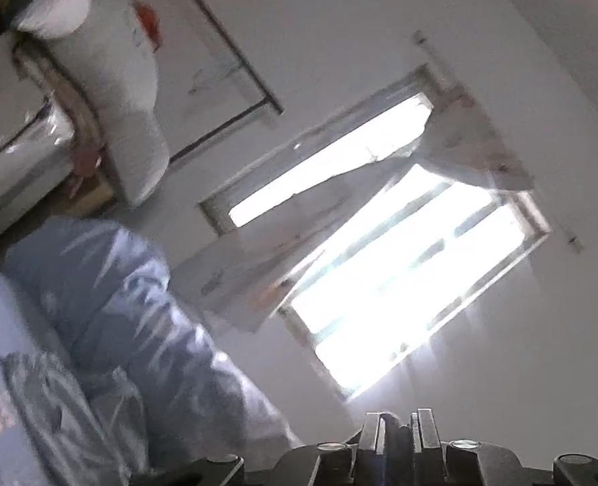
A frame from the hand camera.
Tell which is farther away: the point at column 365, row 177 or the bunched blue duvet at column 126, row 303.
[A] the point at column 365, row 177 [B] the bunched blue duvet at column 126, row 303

[A] the point at column 365, row 177

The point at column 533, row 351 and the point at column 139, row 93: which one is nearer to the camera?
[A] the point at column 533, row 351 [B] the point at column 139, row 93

[B] the point at column 139, row 93

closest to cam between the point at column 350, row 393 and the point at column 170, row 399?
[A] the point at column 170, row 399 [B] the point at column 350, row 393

[A] the point at column 170, row 399

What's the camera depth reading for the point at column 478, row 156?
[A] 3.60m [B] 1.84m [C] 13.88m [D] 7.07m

[B] 1.84m

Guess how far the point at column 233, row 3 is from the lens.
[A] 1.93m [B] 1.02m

[A] 1.93m

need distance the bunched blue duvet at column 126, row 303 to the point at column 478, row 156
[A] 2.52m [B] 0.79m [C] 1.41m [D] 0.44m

[C] 1.41m

